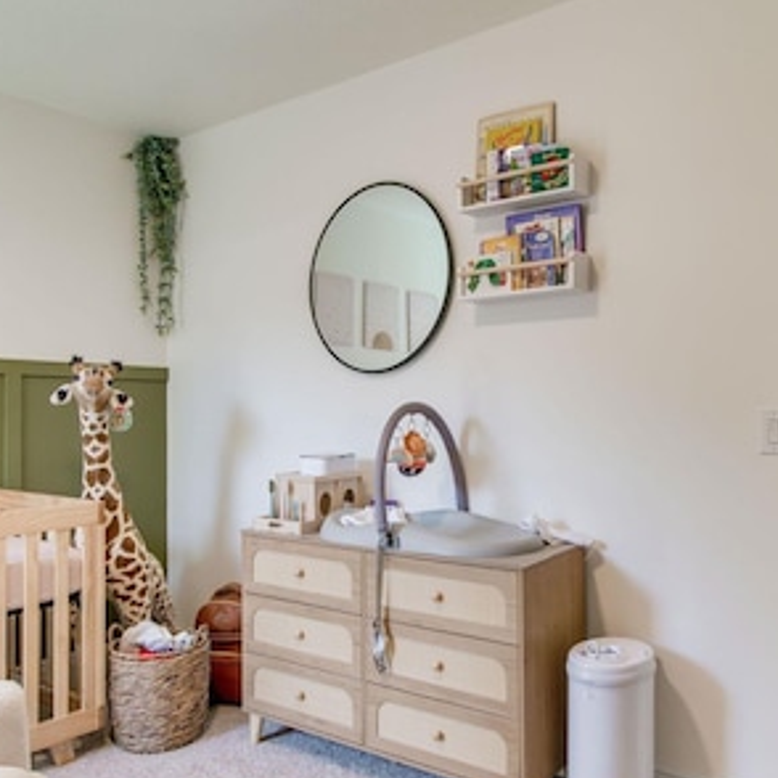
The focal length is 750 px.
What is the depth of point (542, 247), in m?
2.262
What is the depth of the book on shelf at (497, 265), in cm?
235.5
